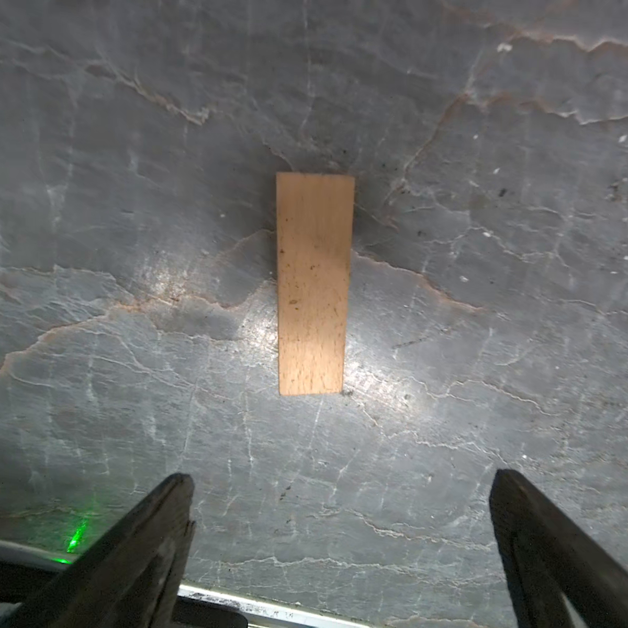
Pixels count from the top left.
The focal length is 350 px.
Prompt: How far from the tips of my gripper is the loose tan brick? Tell me briefly.
Response: 6.2 cm in a straight line.

